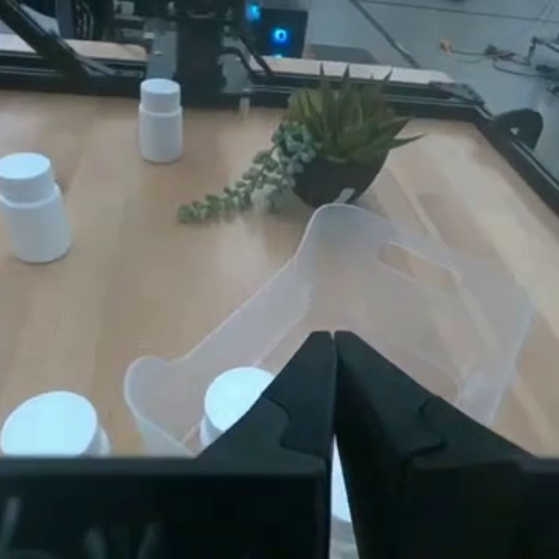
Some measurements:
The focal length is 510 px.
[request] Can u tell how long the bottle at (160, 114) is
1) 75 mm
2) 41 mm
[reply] 1
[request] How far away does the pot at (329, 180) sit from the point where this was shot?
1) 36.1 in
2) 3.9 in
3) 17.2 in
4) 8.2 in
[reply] 3
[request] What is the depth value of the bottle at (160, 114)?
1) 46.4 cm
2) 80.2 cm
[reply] 1
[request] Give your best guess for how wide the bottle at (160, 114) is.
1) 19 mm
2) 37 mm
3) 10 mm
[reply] 2
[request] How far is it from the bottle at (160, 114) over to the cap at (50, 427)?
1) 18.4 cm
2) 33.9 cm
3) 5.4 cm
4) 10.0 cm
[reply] 2
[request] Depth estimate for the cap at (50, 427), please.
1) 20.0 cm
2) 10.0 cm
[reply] 1
